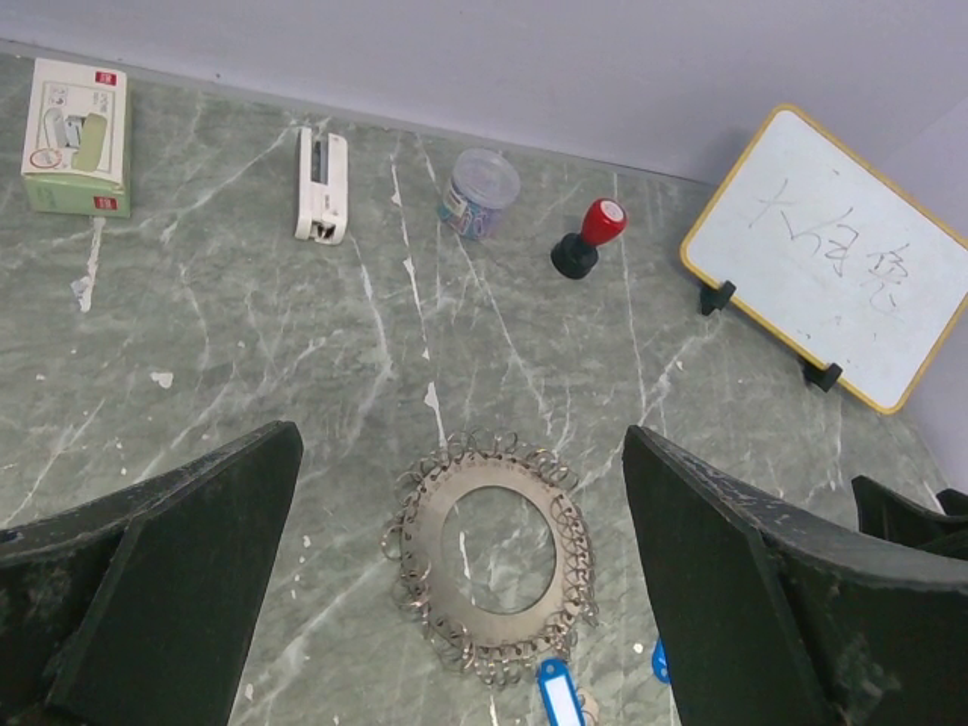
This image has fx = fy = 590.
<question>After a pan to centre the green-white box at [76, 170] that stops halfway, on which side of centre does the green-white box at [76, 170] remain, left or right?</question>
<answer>Left</answer>
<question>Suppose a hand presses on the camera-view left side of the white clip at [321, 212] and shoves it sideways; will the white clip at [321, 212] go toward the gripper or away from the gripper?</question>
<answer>Toward the gripper</answer>
